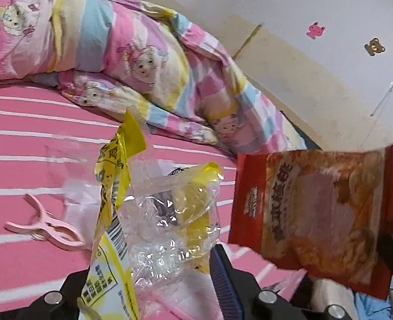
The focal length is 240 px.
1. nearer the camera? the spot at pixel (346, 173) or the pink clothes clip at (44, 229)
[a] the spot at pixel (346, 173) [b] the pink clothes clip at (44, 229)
a
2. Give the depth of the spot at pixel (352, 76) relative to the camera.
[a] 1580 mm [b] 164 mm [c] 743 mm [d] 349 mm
a
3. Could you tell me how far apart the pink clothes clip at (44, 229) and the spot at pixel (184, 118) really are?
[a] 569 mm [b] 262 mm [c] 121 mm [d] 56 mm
a
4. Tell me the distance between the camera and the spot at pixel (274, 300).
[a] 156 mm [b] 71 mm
b
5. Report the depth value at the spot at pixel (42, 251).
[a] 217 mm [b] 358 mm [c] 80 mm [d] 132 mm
a
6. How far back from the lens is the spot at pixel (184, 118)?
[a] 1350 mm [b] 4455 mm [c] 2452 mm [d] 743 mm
d
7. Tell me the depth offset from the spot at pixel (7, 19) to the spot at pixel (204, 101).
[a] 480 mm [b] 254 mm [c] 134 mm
a
